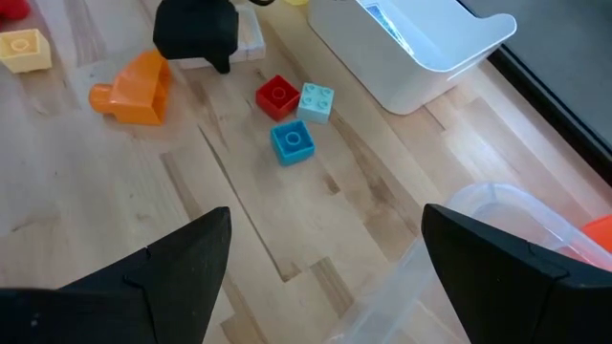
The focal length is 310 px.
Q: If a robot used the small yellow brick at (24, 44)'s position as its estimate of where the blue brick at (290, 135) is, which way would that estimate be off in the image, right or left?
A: Left
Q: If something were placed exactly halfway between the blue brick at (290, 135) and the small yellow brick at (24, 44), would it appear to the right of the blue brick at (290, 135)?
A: No
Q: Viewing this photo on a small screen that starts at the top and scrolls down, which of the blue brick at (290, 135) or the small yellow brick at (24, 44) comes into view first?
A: The small yellow brick
